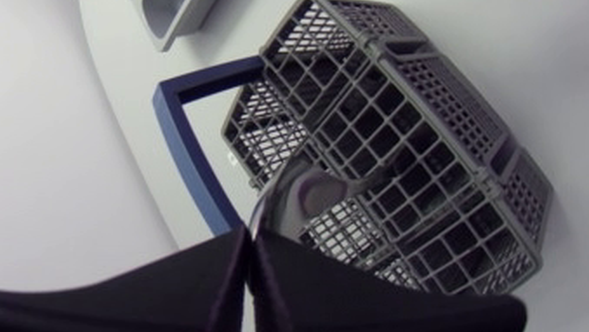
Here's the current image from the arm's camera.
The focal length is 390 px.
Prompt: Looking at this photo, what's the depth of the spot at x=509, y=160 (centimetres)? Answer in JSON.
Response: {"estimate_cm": 24.6}

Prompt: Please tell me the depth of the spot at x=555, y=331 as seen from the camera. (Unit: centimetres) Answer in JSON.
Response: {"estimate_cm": 28.6}

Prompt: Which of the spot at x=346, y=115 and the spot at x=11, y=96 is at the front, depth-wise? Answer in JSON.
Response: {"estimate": "spot at x=346, y=115"}

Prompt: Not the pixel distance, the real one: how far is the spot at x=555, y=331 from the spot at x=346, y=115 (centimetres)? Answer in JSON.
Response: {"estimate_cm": 28.9}

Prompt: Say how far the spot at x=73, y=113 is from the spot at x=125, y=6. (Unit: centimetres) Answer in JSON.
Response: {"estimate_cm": 25.3}

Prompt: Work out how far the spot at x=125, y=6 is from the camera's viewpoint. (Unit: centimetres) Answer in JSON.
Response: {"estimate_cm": 60.3}

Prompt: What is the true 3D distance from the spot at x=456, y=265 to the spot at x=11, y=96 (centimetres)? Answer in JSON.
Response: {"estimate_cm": 79.1}

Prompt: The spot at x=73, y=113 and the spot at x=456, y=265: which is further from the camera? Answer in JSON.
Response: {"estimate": "spot at x=73, y=113"}

